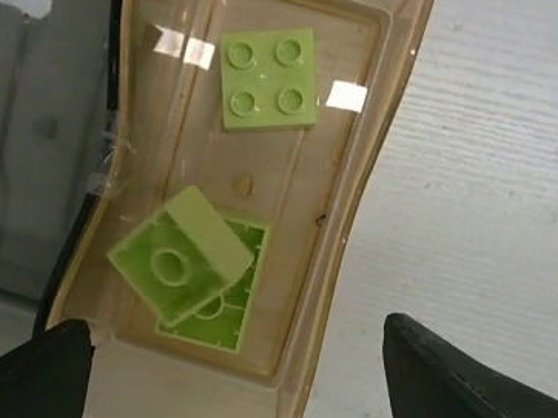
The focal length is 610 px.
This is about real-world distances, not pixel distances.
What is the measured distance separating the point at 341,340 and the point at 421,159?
7.5 cm

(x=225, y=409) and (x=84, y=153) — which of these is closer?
(x=225, y=409)

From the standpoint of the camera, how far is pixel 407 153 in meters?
0.23

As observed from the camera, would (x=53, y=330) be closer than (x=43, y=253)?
Yes

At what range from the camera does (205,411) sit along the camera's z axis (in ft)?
0.68

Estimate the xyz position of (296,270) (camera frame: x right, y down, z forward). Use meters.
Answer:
(0.007, 0.024, 0.235)

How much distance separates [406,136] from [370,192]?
2.4 centimetres

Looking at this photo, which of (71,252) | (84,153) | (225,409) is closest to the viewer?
(71,252)

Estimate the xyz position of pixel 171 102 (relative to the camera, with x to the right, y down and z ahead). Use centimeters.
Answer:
(-4.0, -4.0, 23.1)

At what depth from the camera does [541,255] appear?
9.08 inches

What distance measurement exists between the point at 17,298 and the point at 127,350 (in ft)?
0.16

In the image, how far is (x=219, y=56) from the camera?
0.751 ft

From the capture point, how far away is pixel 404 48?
16.7 centimetres

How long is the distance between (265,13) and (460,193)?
3.84 inches

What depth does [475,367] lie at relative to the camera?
105 mm

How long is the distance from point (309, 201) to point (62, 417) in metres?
0.13

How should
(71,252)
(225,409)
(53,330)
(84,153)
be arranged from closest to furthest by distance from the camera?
(53,330) < (71,252) < (225,409) < (84,153)

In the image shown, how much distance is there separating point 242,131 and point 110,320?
0.301 ft

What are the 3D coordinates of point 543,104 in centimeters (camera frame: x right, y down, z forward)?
(9.5, -3.8, 22.6)

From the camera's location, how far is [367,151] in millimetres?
183

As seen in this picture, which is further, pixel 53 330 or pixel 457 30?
pixel 457 30

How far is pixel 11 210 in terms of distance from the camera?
0.783ft

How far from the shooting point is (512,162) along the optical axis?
228mm
